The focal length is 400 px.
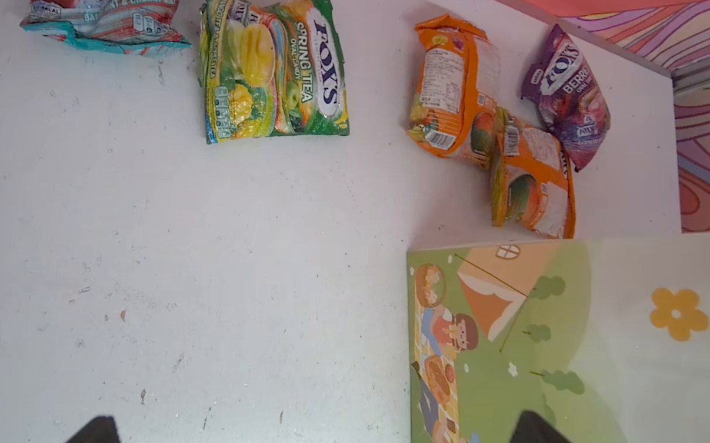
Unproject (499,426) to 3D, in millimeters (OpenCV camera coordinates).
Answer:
(111, 150, 328)

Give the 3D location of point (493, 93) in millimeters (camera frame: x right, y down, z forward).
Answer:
(156, -139, 479)

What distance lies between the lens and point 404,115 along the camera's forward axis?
18.16 inches

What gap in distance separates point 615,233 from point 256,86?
1.812 feet

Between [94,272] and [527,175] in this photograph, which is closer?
[94,272]

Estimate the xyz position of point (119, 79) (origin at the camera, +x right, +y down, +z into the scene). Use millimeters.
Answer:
(-205, -116, 319)

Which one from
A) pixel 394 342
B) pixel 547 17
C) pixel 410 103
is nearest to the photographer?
pixel 394 342

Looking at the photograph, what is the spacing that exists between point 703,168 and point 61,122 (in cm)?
94.7

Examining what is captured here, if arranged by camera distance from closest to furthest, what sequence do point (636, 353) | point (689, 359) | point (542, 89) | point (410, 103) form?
point (689, 359), point (636, 353), point (410, 103), point (542, 89)

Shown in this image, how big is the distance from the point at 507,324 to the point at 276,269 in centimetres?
19.9

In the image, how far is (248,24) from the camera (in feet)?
1.095

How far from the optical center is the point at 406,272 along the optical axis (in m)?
0.438

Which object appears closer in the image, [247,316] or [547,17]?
[247,316]

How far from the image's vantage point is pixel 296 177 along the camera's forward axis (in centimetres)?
38.9

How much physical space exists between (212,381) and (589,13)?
2.307 ft

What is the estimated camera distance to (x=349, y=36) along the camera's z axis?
0.436 metres

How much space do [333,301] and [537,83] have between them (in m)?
0.383

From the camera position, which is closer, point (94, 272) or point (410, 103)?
point (94, 272)

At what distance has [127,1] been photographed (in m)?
0.286

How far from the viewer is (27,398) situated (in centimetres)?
26.9

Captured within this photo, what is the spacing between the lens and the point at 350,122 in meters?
0.426

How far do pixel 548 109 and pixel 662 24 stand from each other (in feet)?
0.911

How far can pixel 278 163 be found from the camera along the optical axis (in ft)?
1.252
